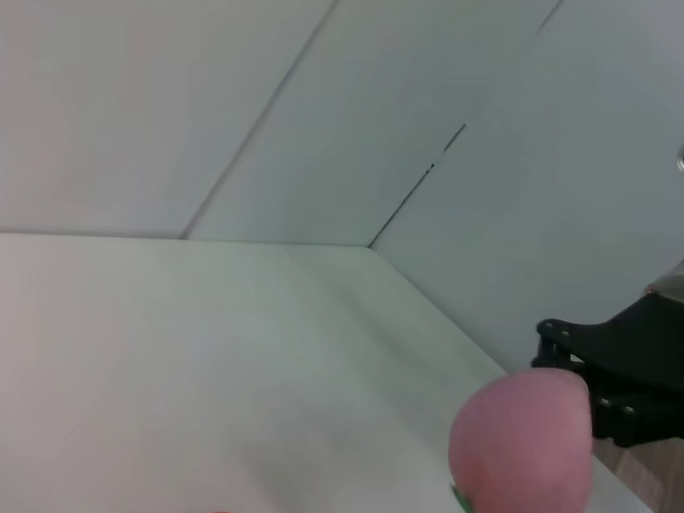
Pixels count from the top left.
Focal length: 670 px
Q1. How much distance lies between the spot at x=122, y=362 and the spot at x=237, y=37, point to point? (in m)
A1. roughly 0.251m

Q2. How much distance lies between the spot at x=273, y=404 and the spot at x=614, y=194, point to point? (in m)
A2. roughly 0.519m

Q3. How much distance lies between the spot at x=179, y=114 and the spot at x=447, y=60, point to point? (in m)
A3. roughly 0.345m

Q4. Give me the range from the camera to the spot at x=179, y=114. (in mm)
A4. roughly 520mm

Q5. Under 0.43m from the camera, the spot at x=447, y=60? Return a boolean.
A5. false

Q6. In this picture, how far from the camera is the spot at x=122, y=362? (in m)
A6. roughly 0.456m

